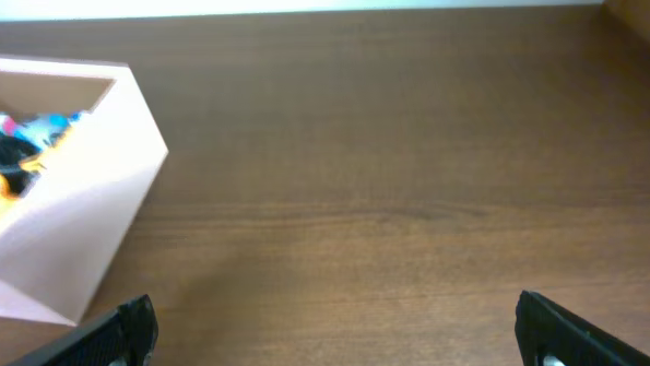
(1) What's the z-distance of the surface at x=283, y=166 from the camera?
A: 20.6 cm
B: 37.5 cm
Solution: B: 37.5 cm
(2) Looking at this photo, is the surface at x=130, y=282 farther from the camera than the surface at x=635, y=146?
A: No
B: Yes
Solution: A: No
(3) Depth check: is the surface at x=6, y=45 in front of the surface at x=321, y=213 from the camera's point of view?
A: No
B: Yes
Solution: A: No
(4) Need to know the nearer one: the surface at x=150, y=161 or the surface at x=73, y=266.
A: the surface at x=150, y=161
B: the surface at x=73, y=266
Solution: B: the surface at x=73, y=266
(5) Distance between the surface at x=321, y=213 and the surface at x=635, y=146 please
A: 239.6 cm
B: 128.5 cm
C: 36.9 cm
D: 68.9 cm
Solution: C: 36.9 cm
